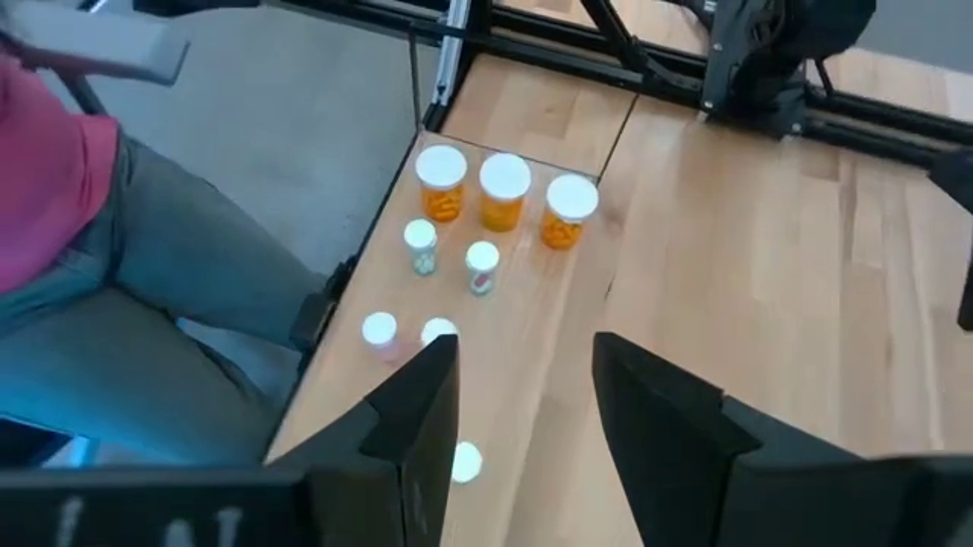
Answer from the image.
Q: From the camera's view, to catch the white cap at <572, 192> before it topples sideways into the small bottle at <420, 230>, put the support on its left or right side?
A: Left
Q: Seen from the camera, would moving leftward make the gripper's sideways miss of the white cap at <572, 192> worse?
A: Yes
